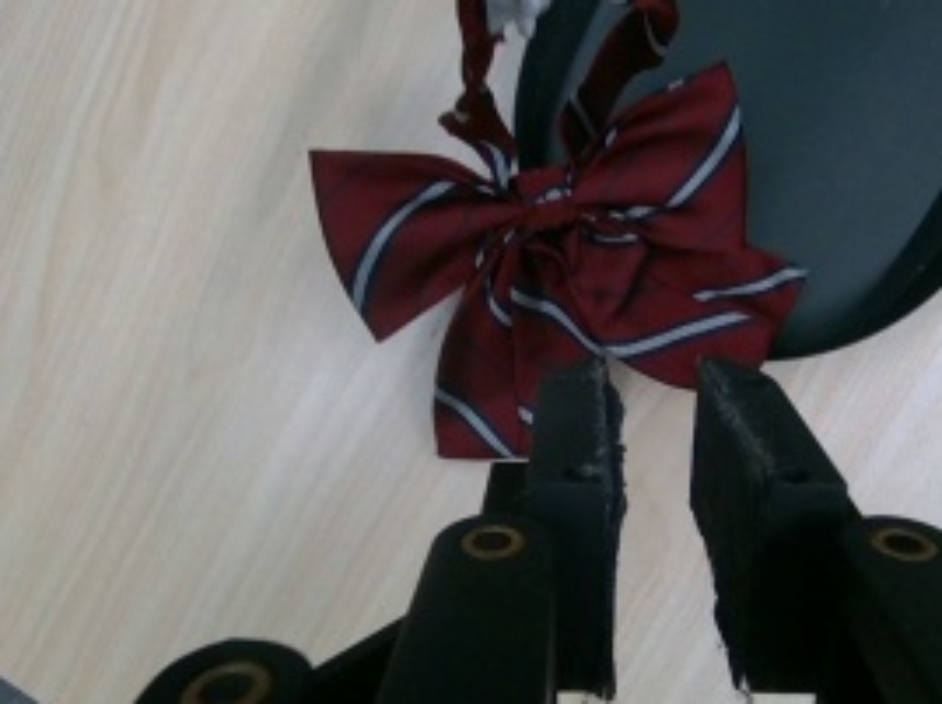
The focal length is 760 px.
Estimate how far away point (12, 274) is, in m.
0.300
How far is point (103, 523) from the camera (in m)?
0.304
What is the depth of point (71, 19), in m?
0.286
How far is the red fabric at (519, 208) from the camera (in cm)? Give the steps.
Physical span ≈ 12.7 cm
Edge pixels: (340, 278), (738, 123)
Apparent span = √((738 - 340)² + (278 - 123)²) = 427 px
Depth = focal length × physical span / apparent span = 760 × 12.7 / 427 = 22.6 cm
